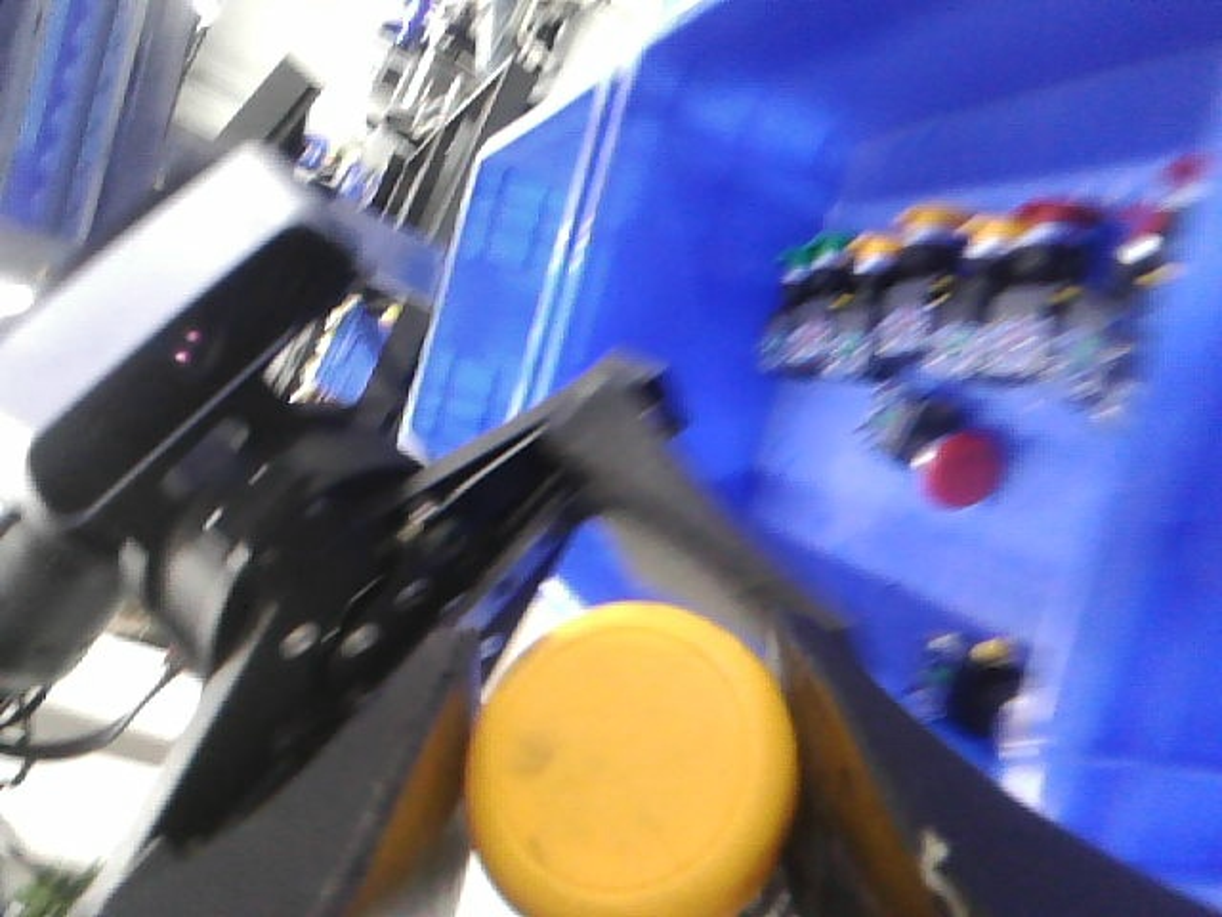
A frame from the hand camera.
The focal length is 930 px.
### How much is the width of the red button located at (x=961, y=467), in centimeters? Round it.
3 cm

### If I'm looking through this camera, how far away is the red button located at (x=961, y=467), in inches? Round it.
16 in

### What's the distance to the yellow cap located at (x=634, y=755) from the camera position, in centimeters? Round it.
10 cm

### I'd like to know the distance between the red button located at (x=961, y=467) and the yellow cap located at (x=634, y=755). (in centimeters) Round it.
34 cm

